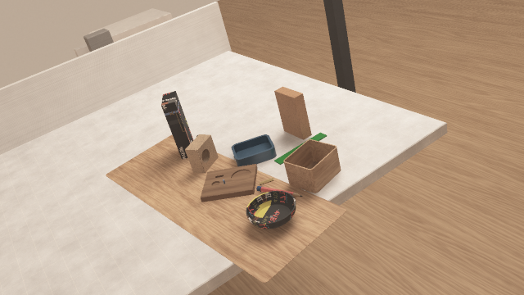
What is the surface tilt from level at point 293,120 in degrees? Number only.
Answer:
90
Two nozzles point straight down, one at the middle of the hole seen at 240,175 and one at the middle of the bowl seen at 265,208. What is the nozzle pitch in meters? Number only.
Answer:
0.167
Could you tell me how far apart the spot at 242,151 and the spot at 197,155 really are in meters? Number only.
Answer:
0.116
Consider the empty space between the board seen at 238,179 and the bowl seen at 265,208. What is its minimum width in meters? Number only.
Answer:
0.053
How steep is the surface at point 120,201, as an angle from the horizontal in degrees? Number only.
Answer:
0
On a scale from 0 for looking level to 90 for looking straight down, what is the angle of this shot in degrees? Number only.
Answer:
30
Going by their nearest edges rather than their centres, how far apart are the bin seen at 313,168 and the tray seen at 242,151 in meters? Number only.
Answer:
0.095
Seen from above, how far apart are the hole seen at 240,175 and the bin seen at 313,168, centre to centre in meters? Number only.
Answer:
0.164
